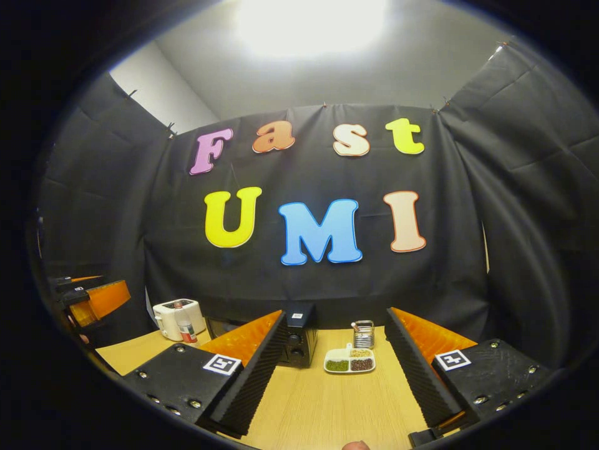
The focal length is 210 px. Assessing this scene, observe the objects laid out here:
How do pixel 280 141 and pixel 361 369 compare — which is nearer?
pixel 361 369

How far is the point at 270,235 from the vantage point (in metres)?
0.890

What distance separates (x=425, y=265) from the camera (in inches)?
28.55

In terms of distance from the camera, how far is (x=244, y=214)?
3.062 ft

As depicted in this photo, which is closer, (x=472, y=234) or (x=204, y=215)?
(x=472, y=234)

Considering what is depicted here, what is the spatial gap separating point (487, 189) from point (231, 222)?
1.247 meters

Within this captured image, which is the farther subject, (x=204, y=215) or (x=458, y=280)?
(x=204, y=215)

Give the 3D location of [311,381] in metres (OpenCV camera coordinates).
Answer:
(0.006, 0.498, 0.400)

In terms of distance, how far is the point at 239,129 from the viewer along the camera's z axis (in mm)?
1067

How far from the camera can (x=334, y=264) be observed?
31.97 inches

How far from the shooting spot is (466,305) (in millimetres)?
608

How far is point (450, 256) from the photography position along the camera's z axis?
0.695m

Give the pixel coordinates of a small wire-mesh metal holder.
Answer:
(362, 334)

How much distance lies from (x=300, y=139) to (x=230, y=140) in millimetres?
438

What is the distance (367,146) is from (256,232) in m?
0.715

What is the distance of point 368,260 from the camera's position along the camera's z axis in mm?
784

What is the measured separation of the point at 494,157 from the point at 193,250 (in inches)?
62.26

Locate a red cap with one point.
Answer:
[178, 305]

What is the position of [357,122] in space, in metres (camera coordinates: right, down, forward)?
(0.295, -0.645, 0.929)
